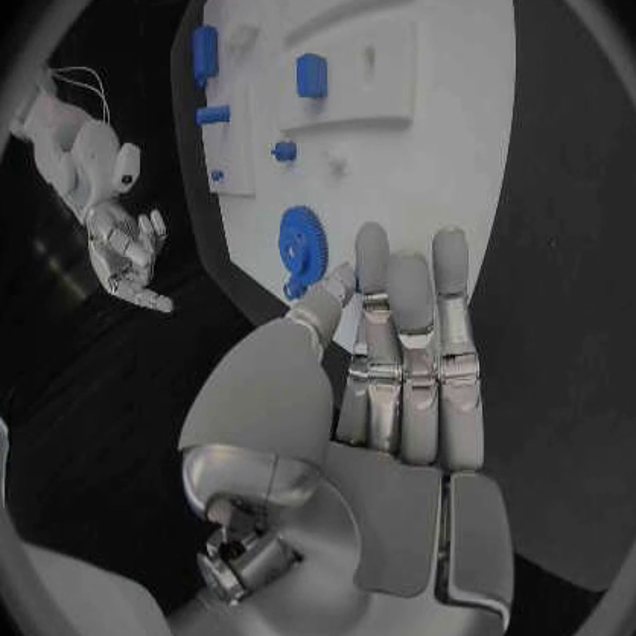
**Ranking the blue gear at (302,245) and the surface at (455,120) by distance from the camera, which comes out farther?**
The blue gear at (302,245) sits farther back.

